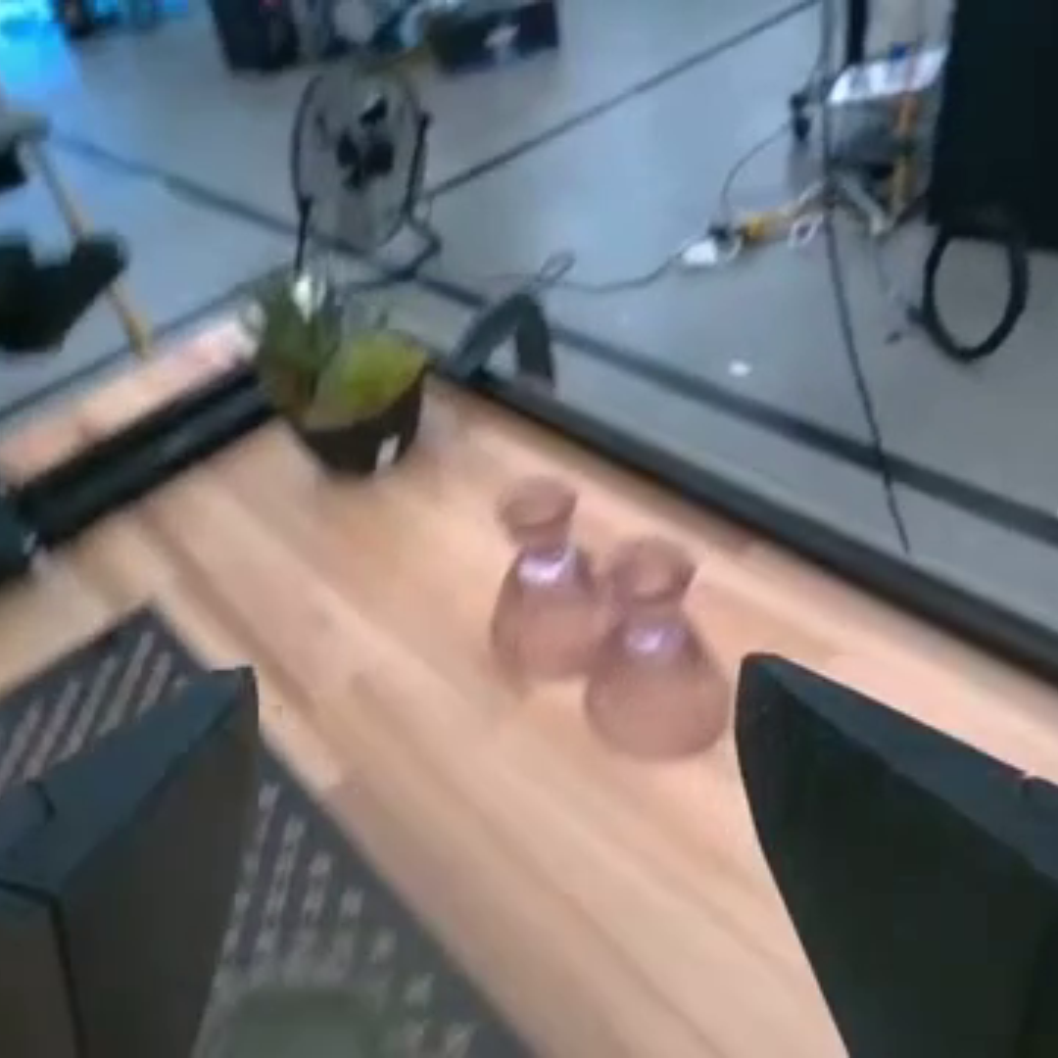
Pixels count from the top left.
- I'm about to grab the small potted plant. How wide is it?
- 8.5 cm
- the depth at the small potted plant?
- 62.1 cm
- Quick question, how long is the small potted plant?
- 12.6 cm
